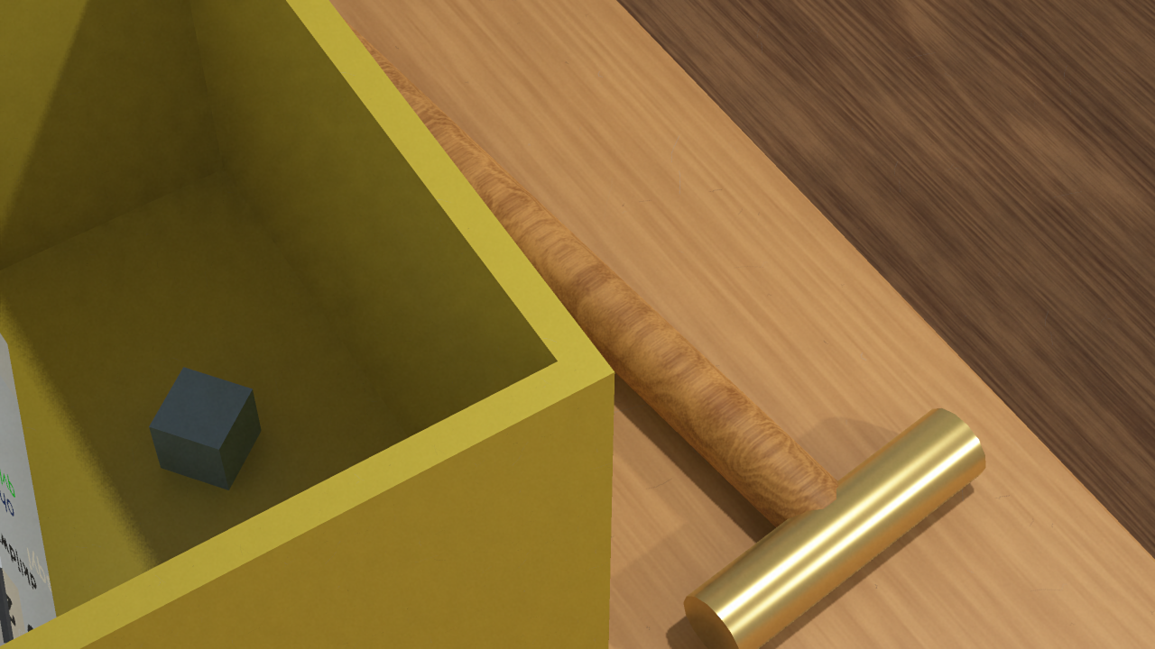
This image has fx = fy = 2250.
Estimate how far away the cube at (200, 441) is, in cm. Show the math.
Physical size ≈ 3.5 cm
Edge pixels: (189, 477), (221, 379)
Apparent size = sqrt((221 - 189)^2 + (477 - 379)^2) = 103 px
Distance from the camera = focal length * physical size / apparent size = 2250 * 3.5 / 103 = 76.5 cm
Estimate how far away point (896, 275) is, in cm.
176.0
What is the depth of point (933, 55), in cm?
189.5
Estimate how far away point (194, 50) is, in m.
0.781
